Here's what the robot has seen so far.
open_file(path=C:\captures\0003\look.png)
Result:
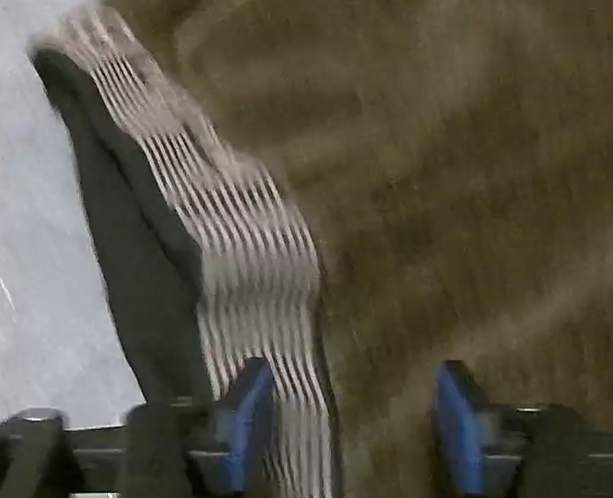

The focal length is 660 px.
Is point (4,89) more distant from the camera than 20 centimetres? yes
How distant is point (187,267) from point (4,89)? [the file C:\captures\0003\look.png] 17.5 centimetres
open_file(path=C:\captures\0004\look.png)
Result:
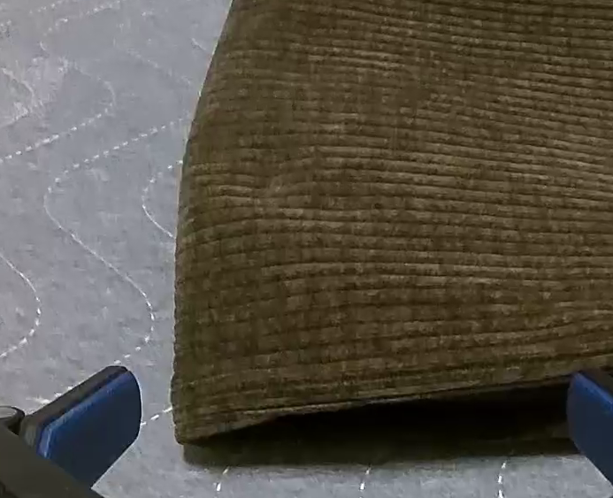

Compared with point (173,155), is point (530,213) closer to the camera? yes
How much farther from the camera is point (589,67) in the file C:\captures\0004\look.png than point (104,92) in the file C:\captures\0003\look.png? 6.6 centimetres
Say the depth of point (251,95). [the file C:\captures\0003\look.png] 22.4 centimetres
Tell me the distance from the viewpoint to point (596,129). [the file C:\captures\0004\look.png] 27.8 centimetres
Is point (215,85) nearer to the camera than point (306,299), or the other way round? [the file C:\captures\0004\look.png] point (306,299)
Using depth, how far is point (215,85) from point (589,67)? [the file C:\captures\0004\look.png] 17.9 centimetres
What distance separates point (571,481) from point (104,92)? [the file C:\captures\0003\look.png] 20.4 centimetres
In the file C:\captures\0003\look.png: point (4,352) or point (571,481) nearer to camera point (571,481)
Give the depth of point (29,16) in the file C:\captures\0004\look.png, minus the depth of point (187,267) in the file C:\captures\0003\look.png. 26.5 centimetres
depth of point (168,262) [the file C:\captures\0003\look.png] 19.7 centimetres
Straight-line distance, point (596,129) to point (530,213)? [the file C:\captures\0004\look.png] 7.2 centimetres
